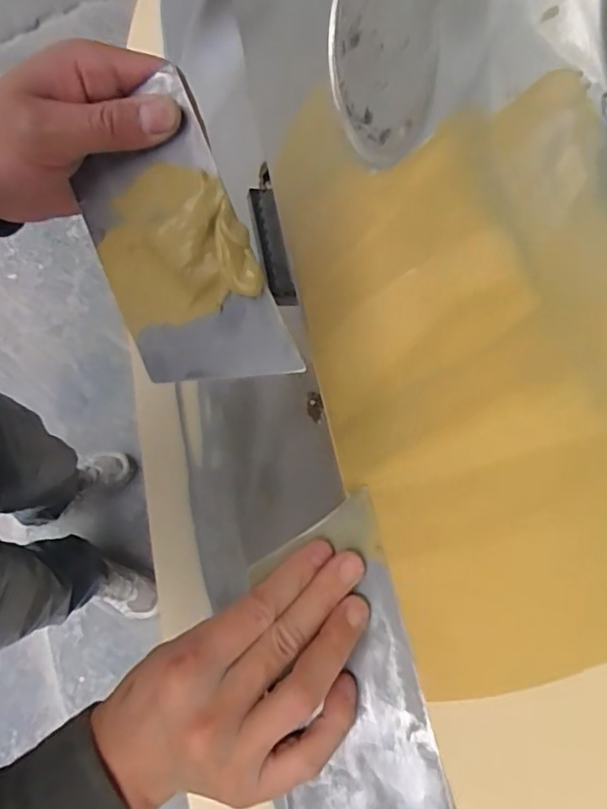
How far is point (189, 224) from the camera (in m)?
0.247
